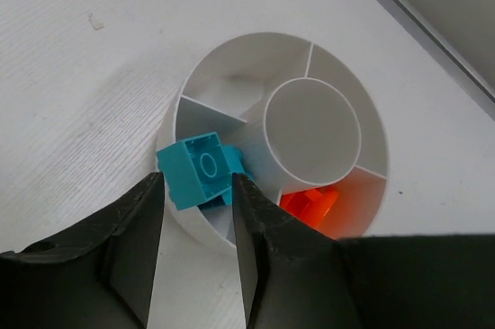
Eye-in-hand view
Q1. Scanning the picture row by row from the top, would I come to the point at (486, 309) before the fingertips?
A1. No

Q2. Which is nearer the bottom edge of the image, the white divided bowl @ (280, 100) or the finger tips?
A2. The finger tips

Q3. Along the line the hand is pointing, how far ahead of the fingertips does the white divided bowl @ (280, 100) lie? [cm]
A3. Approximately 6.7cm

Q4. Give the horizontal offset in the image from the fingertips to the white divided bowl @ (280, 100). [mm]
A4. 47mm to the right

